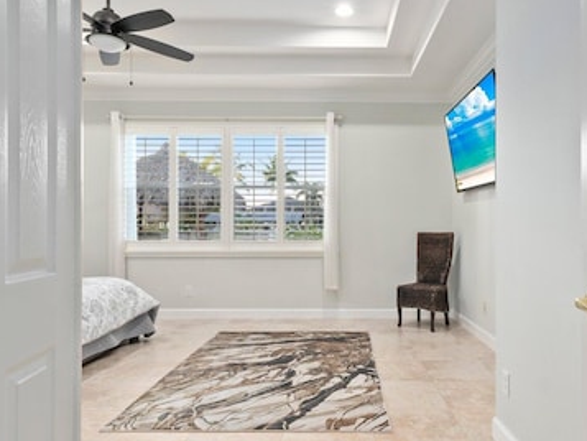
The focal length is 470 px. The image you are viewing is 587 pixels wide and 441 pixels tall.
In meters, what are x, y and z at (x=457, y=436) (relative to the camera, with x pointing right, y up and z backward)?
(0.83, -1.08, -2.31)

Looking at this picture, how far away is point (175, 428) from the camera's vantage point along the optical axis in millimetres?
2593

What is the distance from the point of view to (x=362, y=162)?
17.9ft

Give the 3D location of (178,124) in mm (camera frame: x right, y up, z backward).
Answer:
(-1312, 1128, -5718)

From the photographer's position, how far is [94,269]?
581cm

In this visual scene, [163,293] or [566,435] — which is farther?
[163,293]

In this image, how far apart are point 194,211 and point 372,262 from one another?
7.12 ft

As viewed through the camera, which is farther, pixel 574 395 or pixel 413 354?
pixel 413 354

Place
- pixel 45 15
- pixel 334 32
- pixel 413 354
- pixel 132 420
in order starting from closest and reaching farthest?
1. pixel 45 15
2. pixel 132 420
3. pixel 413 354
4. pixel 334 32

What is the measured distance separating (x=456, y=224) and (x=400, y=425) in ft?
10.3

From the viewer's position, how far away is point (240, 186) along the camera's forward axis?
5697mm

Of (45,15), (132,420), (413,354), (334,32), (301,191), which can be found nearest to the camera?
(45,15)

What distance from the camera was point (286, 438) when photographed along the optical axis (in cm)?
240

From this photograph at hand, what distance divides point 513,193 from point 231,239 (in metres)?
4.00

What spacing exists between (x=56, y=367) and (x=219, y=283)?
453 centimetres

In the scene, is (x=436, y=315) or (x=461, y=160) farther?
(x=436, y=315)

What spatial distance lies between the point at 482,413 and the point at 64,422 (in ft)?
7.26

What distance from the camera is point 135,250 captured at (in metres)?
5.72

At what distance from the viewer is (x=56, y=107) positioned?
113 centimetres

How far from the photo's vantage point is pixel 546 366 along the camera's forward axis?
1.74m

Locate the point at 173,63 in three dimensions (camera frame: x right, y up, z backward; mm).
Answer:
(-1229, 1651, -5127)

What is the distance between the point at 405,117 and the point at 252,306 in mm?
2835

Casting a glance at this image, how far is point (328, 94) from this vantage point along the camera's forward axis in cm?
545
